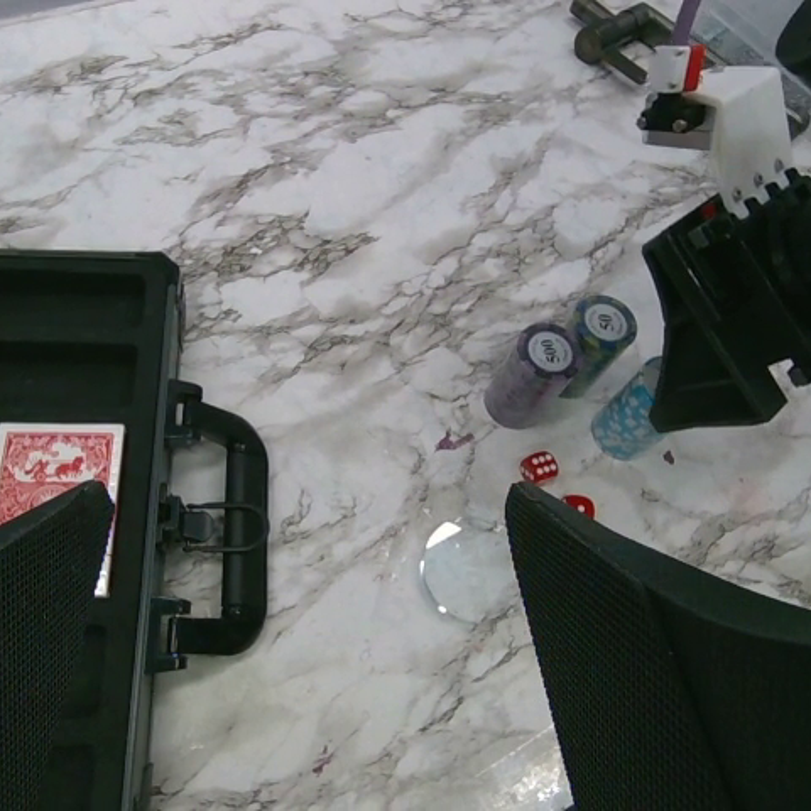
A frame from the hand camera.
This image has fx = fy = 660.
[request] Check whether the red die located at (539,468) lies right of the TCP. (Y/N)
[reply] Y
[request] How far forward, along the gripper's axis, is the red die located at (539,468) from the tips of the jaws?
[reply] approx. 156 millimetres
